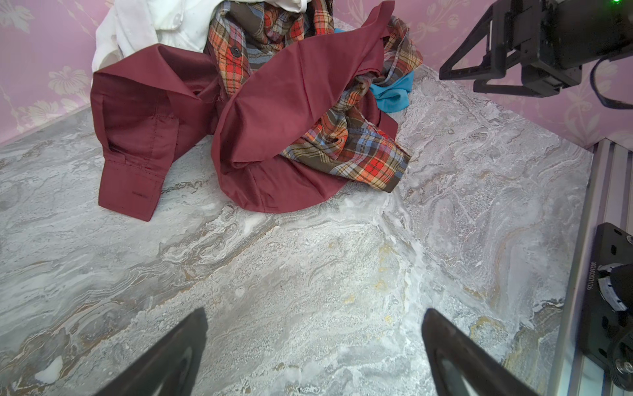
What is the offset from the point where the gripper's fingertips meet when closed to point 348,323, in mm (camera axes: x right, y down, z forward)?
(39, 83, 153)

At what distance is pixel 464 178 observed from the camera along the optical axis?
0.357 meters

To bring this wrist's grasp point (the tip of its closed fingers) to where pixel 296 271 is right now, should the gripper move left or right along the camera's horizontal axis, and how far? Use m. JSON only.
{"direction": "left", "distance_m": 0.021}

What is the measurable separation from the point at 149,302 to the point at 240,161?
17.5cm

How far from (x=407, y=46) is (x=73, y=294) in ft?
1.940

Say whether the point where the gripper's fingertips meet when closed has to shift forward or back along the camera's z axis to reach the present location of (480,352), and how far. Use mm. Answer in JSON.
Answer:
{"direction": "back", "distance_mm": 25}

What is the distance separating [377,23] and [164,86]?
266 mm

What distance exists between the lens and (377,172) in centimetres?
29.0

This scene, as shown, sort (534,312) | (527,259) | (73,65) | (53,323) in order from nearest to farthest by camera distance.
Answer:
1. (53,323)
2. (534,312)
3. (527,259)
4. (73,65)

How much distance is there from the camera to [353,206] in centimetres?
31.7

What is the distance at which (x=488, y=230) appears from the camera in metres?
0.315

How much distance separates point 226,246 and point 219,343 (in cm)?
9.7

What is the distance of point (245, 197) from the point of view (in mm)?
296

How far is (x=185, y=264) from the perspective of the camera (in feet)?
0.862

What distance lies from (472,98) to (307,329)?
513 mm

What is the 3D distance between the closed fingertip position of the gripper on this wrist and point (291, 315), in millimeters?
171

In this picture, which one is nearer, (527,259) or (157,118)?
(157,118)

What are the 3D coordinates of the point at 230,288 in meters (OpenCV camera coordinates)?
(-0.095, 0.101, 0.254)

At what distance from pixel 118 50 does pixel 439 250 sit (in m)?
0.521

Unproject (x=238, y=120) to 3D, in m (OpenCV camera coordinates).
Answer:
(-0.089, -0.082, 0.263)

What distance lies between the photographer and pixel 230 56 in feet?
0.874

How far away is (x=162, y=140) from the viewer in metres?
0.283

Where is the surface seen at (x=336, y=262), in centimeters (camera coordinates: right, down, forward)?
(2.8, 8.0, 27.8)

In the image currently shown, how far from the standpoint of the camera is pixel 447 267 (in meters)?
0.286

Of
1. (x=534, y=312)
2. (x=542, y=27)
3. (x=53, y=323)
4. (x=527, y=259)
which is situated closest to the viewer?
(x=542, y=27)

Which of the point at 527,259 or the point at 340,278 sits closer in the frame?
the point at 340,278
